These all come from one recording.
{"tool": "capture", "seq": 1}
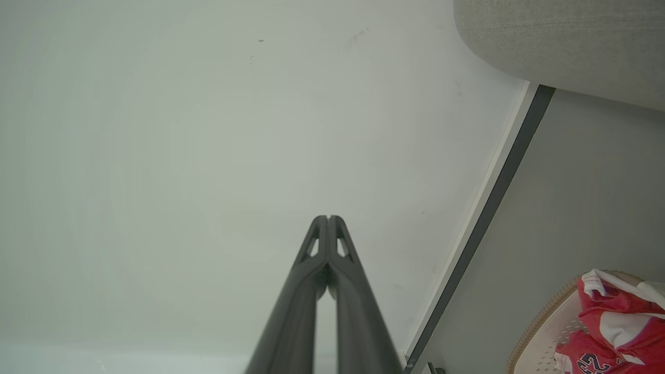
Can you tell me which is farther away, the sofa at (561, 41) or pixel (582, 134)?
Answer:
pixel (582, 134)
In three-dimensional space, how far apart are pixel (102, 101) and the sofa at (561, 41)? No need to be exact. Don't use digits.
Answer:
sixty-nine centimetres
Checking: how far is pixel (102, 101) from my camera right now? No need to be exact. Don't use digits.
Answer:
forty-seven centimetres
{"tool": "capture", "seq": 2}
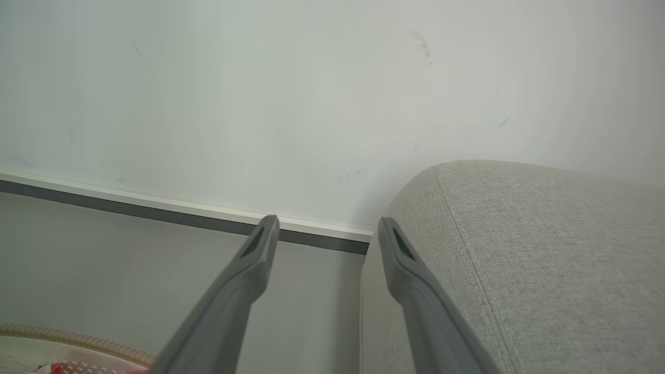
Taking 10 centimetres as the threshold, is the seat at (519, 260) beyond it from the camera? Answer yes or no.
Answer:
yes
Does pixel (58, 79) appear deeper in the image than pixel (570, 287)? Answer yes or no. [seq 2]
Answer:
yes
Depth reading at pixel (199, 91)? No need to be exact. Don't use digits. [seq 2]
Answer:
forty-one centimetres
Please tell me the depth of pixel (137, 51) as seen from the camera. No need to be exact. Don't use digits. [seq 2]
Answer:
thirty-eight centimetres
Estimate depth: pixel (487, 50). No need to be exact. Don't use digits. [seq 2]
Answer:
thirty-four centimetres
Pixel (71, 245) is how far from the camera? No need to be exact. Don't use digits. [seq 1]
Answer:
sixty-three centimetres
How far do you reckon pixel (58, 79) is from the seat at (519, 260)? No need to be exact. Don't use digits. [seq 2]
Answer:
seventy centimetres
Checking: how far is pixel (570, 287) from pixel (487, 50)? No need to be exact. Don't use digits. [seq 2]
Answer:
thirty-three centimetres
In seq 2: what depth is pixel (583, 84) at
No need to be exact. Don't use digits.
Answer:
thirty-five centimetres
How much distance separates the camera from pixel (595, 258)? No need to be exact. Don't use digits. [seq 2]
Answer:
sixteen centimetres
